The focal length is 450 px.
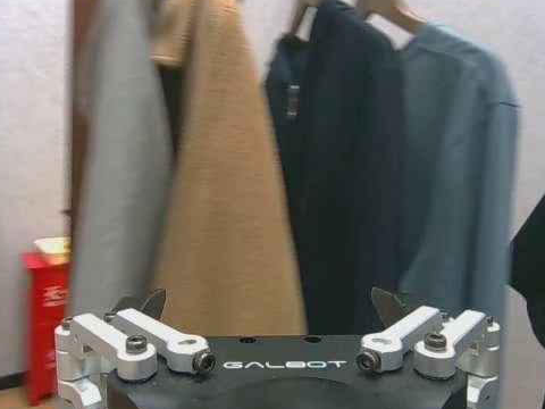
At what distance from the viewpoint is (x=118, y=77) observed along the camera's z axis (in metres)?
0.322

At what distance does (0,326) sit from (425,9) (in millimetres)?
2121

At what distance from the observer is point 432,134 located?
0.514 m

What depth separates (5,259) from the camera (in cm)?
179.0

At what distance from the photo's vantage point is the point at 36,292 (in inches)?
65.84

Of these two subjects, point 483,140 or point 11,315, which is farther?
point 11,315

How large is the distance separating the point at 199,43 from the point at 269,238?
0.180 metres

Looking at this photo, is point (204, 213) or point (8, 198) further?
point (8, 198)

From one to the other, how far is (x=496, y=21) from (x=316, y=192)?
1398mm

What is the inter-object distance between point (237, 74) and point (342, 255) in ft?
0.799

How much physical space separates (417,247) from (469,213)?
68 mm

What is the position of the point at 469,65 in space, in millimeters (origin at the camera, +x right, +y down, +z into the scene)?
(206, -146, 475)

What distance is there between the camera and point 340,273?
0.511m

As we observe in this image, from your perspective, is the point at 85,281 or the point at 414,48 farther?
the point at 414,48

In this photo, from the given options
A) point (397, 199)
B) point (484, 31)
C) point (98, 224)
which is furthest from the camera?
point (484, 31)

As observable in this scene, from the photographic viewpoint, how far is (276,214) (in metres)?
0.367

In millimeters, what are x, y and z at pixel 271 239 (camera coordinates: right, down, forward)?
(-1, 28, 361)

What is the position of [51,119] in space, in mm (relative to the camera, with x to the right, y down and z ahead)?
(-934, -358, 1826)

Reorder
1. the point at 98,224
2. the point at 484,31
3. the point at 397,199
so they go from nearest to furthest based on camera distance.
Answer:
the point at 98,224 < the point at 397,199 < the point at 484,31

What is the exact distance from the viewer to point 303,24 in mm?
559

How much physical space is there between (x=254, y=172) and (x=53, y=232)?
1.801 metres

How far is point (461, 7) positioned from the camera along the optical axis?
162.3 centimetres

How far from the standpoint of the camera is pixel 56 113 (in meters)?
1.835
